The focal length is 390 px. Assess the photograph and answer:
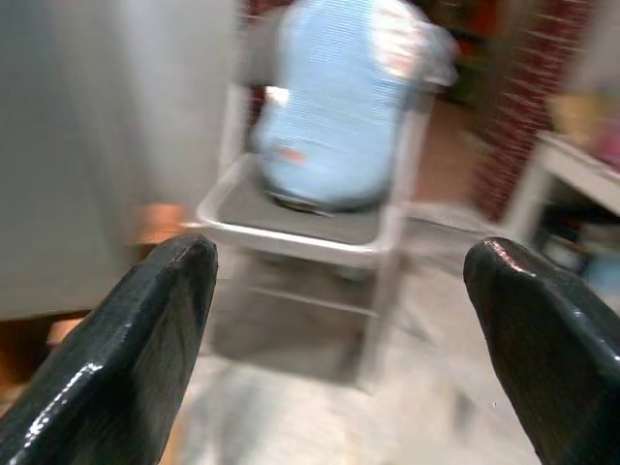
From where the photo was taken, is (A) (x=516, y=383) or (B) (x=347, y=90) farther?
(B) (x=347, y=90)

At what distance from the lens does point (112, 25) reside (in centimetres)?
89.3

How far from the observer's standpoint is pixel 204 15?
3.148 feet

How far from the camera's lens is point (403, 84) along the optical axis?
82.6cm

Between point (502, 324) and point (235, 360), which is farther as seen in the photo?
point (235, 360)

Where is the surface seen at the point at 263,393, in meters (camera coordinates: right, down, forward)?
(-0.107, 0.391, 0.913)

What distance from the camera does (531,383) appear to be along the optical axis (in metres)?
0.074

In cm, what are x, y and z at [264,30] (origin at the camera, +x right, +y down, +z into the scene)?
(-10.4, -46.2, 90.8)

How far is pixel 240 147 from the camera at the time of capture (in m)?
0.971

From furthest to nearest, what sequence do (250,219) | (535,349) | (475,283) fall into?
(250,219) → (475,283) → (535,349)

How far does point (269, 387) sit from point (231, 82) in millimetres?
793

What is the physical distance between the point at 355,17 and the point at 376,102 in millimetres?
183

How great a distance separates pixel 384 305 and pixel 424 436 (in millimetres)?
297

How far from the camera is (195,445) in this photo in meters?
0.820

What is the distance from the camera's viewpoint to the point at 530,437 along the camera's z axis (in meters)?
0.076

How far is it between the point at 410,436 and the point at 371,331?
9.40 inches

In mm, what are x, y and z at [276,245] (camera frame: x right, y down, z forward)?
(-65, 35, 773)

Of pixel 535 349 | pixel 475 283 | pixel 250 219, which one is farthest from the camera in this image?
pixel 250 219

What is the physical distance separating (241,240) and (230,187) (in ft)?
0.556

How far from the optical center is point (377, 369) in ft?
3.240

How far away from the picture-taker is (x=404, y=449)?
833 millimetres

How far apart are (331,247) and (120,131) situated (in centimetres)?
54.4

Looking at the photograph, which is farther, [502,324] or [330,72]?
[330,72]
